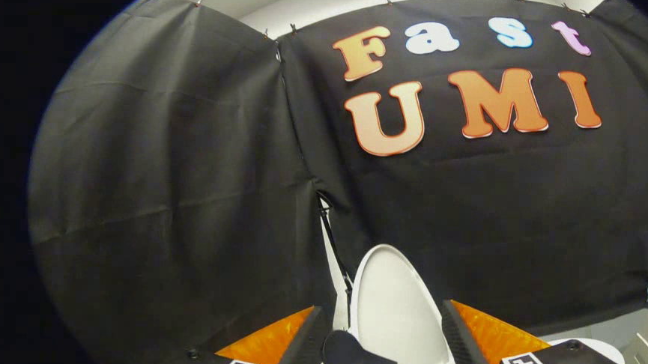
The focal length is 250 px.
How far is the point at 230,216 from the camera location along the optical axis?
0.89m

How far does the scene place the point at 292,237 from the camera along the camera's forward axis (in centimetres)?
109.6

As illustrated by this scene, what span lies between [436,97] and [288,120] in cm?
70.4

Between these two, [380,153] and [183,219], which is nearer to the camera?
[183,219]

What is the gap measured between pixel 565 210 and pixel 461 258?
22.29 inches

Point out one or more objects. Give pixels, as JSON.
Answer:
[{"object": "white toilet lid", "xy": [394, 305]}, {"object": "dark round handle", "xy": [345, 356]}]

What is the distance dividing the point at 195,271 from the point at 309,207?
0.64m

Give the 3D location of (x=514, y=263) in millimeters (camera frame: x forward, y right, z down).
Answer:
(800, 841, 408)

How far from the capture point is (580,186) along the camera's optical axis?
0.62m

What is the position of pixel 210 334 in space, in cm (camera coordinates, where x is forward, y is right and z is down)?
(67.0, -47.2, 60.2)

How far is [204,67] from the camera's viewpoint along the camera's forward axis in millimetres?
843

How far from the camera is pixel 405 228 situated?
105.3 cm

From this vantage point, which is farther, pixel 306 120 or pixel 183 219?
pixel 306 120

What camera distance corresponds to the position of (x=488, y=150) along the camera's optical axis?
2.714 feet

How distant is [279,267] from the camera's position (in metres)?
1.00

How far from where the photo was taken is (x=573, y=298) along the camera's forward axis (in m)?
0.61

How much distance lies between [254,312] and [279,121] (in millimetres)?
976

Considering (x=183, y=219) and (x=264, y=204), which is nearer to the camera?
(x=183, y=219)
